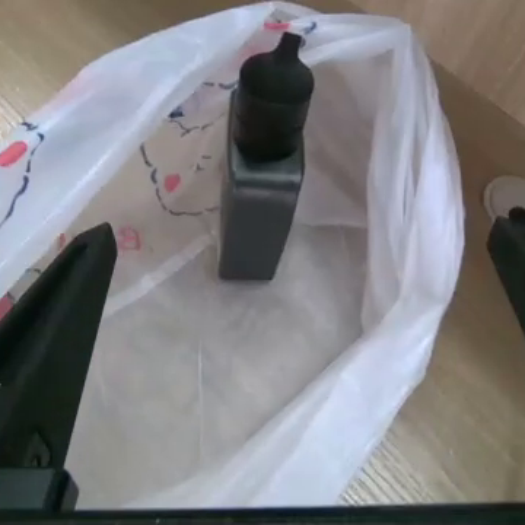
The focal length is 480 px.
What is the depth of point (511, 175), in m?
0.374
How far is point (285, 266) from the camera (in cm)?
29.4
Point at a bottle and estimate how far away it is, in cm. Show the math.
Pixel: (266, 162)
Opposite edges: (228, 153), (304, 162)
Span in pixels = √((304 − 228)² + (162 − 153)²) = 77 px
Real span ≈ 3.4 cm
Depth = focal length × real span ÷ span in pixels = 480 × 3.4 ÷ 77 = 21.2 cm
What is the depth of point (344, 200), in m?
0.314
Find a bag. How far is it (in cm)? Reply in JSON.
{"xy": [253, 379], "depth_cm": 26.0}
